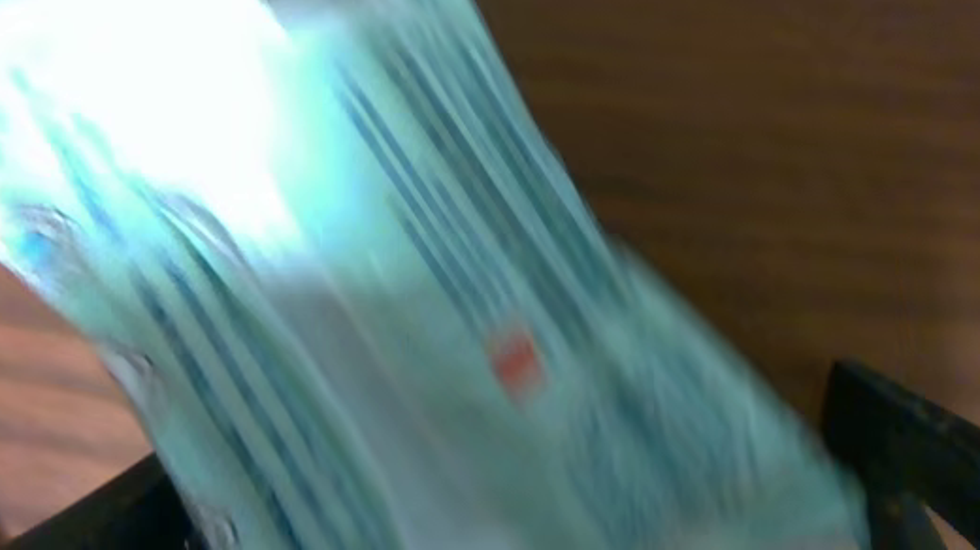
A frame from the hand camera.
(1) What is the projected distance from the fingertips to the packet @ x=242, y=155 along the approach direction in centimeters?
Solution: 0.7
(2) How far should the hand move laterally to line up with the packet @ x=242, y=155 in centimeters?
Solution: left by 3.9
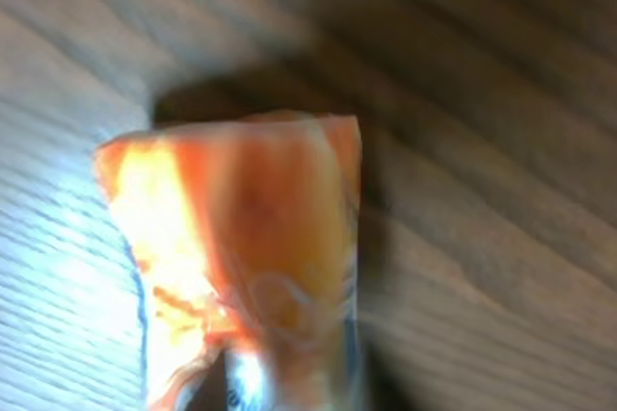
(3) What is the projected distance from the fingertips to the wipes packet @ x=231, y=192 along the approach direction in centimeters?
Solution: 1.7
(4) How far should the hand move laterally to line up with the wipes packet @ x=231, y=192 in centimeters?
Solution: left by 1.0
